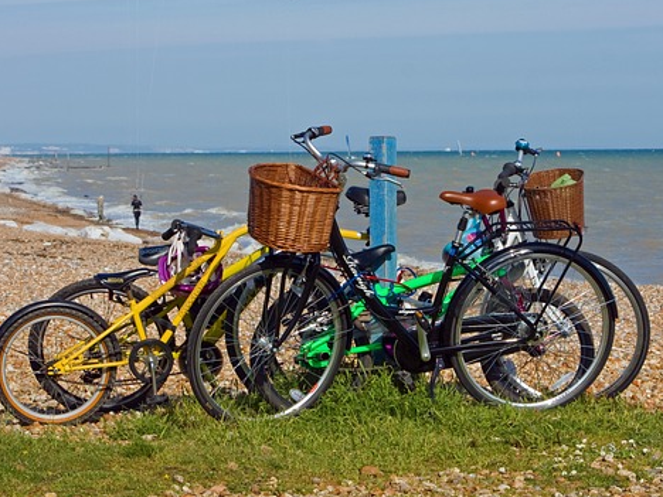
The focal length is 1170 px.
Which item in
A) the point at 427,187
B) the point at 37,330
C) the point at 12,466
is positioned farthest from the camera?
the point at 427,187

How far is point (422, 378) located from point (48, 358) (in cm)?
213

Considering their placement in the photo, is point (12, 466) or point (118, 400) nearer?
point (12, 466)

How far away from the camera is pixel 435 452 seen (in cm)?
577

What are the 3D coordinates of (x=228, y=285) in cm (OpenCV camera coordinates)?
(-54, 19, 614)

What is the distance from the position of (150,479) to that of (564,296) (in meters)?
2.65

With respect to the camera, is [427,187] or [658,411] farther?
[427,187]

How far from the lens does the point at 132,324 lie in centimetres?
655

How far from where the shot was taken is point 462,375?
6.48m

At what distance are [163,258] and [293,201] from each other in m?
1.08

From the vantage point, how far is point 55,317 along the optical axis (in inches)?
251

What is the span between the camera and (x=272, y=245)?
5.85 m

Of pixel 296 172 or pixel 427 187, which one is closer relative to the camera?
pixel 296 172

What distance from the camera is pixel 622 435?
19.9 ft

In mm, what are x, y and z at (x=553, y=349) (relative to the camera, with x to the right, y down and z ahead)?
(1264, 573, 6633)

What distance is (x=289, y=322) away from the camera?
628 centimetres

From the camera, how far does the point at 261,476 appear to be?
5.43 meters

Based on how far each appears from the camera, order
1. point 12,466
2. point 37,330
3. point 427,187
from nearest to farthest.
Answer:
point 12,466 → point 37,330 → point 427,187

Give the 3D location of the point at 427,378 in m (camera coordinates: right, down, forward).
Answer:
(0.55, 0.76, 6.77)

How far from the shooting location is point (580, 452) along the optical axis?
5.77 metres

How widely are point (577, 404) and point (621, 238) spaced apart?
2484 centimetres

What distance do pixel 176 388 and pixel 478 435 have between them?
232cm

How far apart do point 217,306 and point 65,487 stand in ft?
4.43
